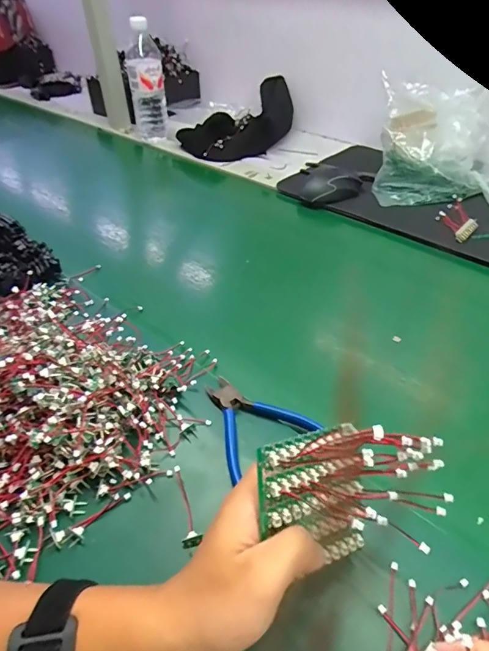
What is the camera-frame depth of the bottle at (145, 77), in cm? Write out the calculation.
Edges: (137, 15), (153, 139)
Real size across the view ≈ 26.7 cm
Size in pixels = sqrt((153 - 137)^2 + (139 - 15)^2) = 125 px
Focal length ≈ 420 px
Distance = focal length * real size / size in pixels = 420 * 26.7 / 125 = 89.7 cm
